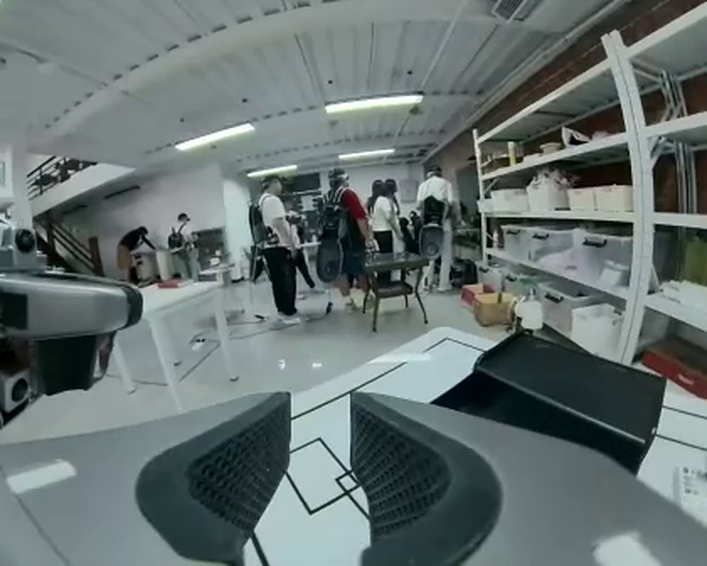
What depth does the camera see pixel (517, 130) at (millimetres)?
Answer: 2179 millimetres
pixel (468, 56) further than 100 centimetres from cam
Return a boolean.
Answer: True
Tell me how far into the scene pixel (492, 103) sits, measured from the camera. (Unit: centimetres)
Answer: 300.3 centimetres
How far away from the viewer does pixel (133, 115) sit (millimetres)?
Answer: 2155 millimetres
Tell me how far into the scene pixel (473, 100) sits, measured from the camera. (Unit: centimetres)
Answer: 338.7 centimetres
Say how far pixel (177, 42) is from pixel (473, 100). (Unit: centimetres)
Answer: 411.2 centimetres
